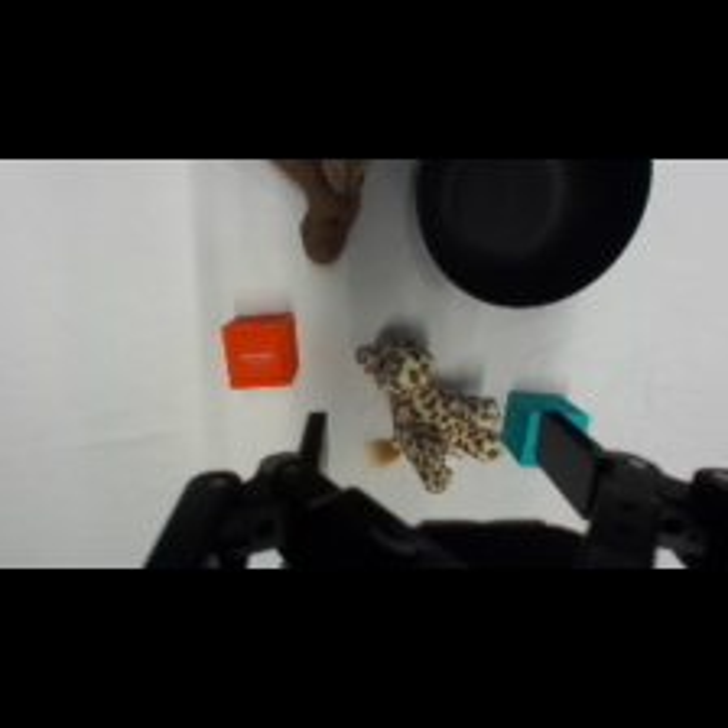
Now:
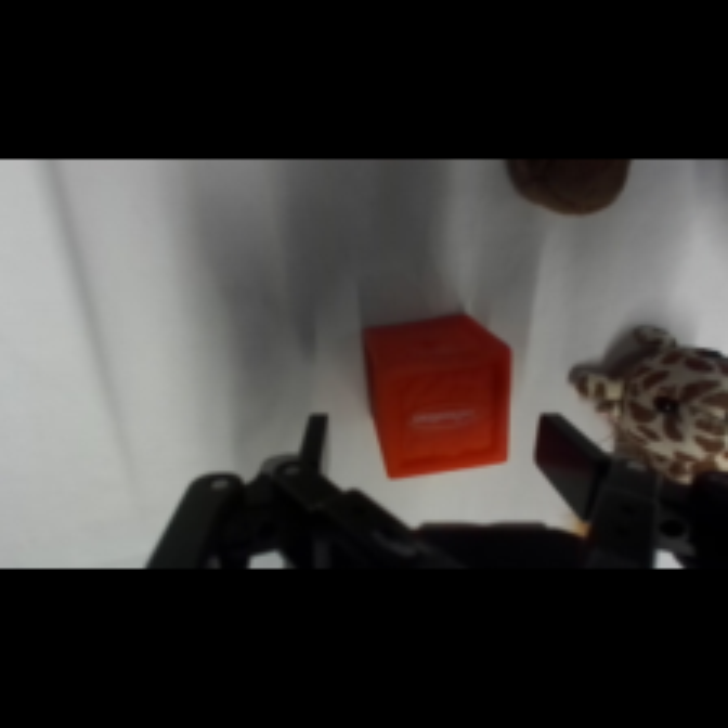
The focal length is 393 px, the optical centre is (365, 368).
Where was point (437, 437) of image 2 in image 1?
[254, 367]
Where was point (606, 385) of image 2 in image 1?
[367, 357]
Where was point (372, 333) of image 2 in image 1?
[239, 318]
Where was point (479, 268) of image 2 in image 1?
[298, 288]
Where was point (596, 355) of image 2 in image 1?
[370, 342]
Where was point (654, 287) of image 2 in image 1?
[397, 306]
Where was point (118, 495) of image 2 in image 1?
[99, 402]
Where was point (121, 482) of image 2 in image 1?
[102, 394]
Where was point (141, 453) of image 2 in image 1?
[114, 378]
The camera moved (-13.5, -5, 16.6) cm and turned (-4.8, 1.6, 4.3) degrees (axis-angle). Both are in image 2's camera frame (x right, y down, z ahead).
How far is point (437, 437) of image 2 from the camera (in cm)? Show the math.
In image 1: (254, 367)
Lens distortion: small
With the camera's turn undone = (254, 367) rotated by (4.8, -1.6, -4.3) degrees = (241, 343)
Parallax in x = 241 - 437 = -196 px
Pixels from centre = 241 - 365 = -124 px
Depth = (focal length * move right - pixels from centre * move ahead) / parallax = (393 * (-13.5) - (-124) * 16.6) / (-196) = (-5305.5 - (-2058.4)) / (-196) = -3247.1 / (-196) = 16.6 cm
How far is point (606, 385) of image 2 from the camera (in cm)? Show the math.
In image 1: (367, 357)
Lens distortion: small
With the camera's turn undone = (367, 357) rotated by (4.8, -1.6, -4.3) degrees = (354, 324)
Parallax in x = 354 - 606 = -252 px
Pixels from centre = 354 - 365 = -11 px
Depth = (focal length * move right - pixels from centre * move ahead) / parallax = (393 * (-13.5) - (-11) * 16.6) / (-252) = (-5305.5 - (-182.6)) / (-252) = -5122.9 / (-252) = 20.3 cm
